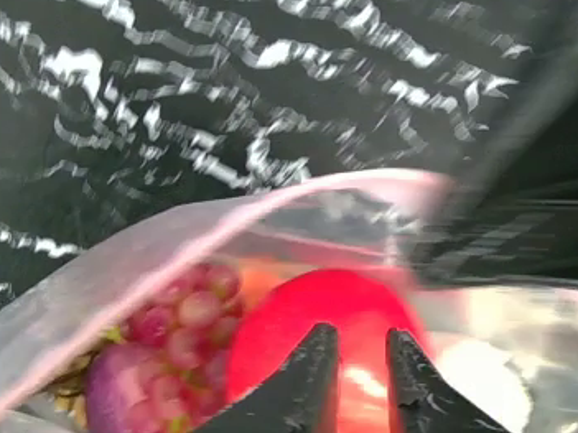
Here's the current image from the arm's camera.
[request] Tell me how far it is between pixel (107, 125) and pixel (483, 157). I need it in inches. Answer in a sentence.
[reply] The distance of pixel (107, 125) from pixel (483, 157) is about 15.3 inches.
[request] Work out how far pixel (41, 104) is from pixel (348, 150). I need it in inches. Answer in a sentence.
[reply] From pixel (41, 104) to pixel (348, 150) it is 8.6 inches.
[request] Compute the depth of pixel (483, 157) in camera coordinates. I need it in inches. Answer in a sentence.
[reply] Pixel (483, 157) is at a depth of 5.1 inches.
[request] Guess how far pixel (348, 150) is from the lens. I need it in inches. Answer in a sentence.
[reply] The depth of pixel (348, 150) is 19.3 inches.
